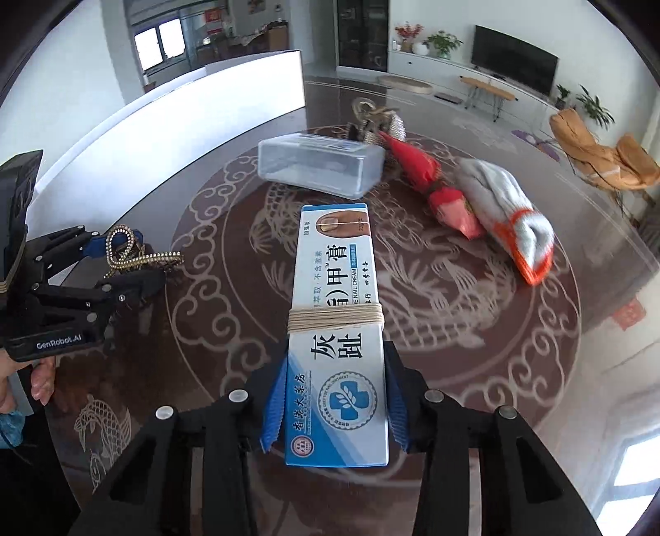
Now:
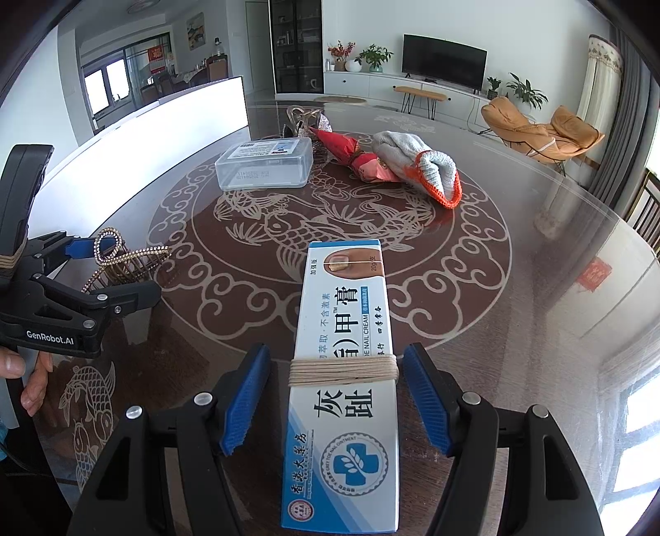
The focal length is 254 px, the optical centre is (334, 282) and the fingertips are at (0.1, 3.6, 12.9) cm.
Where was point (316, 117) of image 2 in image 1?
[389, 118]
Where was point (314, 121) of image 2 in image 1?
[385, 122]
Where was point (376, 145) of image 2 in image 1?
[461, 175]
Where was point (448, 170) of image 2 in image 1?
[544, 239]
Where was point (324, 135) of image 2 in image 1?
[398, 148]
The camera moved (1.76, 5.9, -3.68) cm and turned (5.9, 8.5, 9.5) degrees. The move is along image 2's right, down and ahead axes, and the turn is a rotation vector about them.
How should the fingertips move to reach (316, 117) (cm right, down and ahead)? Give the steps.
In image 1: (389, 118)
Lens distortion: too large to triangulate
Estimated depth ~ 25.0 cm
Right of the camera ~ -2.0 cm
Down from the camera ~ -19.3 cm
Offset = (right, down, depth) - fingertips = (-2.0, -19.3, 25.0) - (0.1, 3.6, 12.9) = (-2.1, -22.9, 12.1) cm
Is that point where the fingertips would close? no
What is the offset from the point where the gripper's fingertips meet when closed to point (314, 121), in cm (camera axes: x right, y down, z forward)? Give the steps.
In image 1: (385, 122)
Lens distortion: too large to triangulate
Estimated depth ~ 25.3 cm
Right of the camera ~ -2.2 cm
Down from the camera ~ -18.9 cm
Offset = (right, down, depth) - fingertips = (-2.2, -18.9, 25.3) - (0.1, 3.6, 12.9) = (-2.3, -22.5, 12.4) cm
Is that point where the fingertips would close? no
